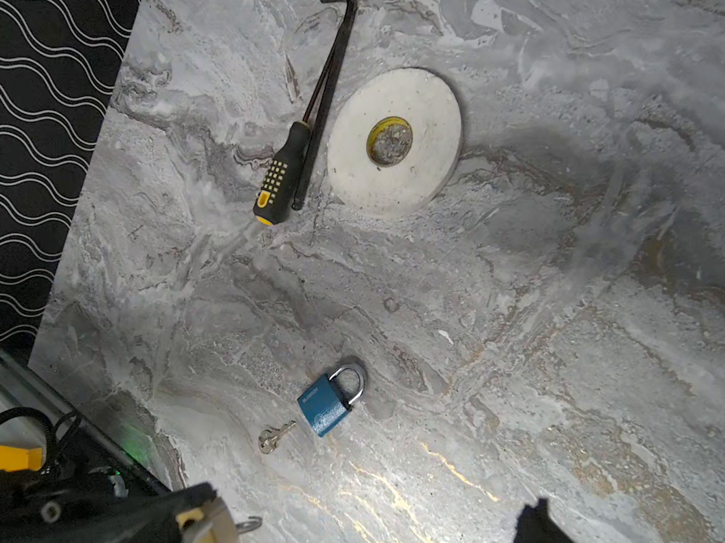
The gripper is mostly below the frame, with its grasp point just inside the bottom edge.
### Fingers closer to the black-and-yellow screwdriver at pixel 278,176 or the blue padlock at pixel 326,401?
blue padlock

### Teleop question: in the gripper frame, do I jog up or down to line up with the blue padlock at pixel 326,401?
down

